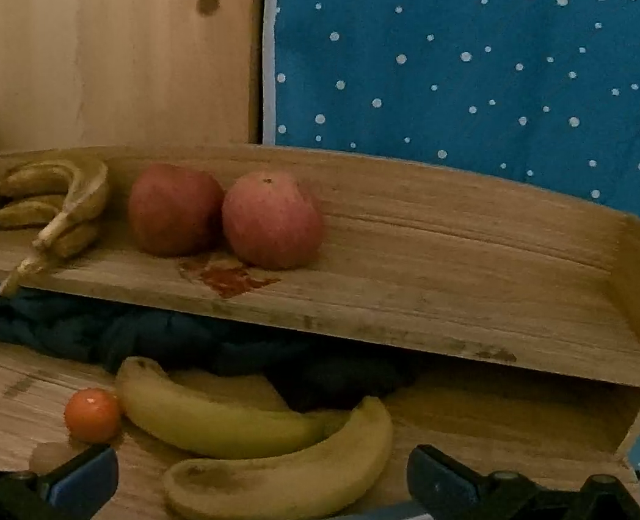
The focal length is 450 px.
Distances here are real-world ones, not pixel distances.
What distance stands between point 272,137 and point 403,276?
148 millimetres

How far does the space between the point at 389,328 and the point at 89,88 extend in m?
0.322

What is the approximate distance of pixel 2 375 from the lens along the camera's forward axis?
0.841 ft

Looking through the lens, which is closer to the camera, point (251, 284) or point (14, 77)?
point (251, 284)

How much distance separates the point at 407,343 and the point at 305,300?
62 millimetres

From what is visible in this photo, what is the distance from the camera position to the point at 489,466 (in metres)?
0.228

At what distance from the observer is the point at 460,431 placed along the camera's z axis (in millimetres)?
255

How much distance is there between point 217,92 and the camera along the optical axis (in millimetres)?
323

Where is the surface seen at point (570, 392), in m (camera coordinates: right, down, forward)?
(0.192, 0.090, 0.294)

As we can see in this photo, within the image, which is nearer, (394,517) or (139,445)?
(394,517)

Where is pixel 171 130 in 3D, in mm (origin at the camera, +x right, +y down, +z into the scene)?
(-115, -107, 340)

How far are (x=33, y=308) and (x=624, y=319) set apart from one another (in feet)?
1.373

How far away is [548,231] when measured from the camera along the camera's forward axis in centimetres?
30.6

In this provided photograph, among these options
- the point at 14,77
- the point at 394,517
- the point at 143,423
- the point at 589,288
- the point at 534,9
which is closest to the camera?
the point at 394,517

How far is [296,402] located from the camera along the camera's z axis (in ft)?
0.864

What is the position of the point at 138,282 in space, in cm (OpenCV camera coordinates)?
(-11.0, 1.2, 26.1)

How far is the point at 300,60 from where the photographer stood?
0.313m

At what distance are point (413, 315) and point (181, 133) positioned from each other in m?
0.227

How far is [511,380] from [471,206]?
0.421 ft

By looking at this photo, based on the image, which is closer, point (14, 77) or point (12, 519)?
point (12, 519)

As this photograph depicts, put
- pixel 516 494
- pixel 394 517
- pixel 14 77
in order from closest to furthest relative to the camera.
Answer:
pixel 516 494 → pixel 394 517 → pixel 14 77

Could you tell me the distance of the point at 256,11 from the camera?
299 mm

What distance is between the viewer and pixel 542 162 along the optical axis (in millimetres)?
307
